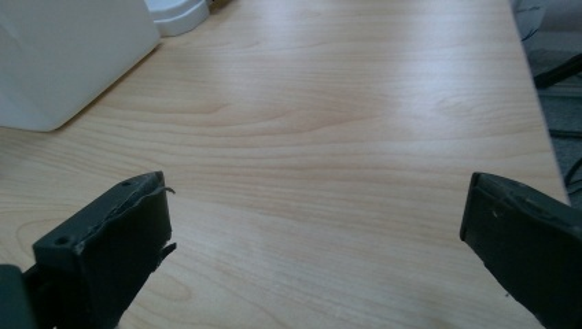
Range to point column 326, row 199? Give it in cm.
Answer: 15.1
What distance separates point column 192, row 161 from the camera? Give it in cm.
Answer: 18.7
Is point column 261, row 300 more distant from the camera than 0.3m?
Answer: no
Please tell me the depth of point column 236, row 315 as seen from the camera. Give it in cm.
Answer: 11.9
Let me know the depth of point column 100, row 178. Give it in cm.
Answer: 19.0
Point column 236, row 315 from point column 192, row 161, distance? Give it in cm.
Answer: 10.1
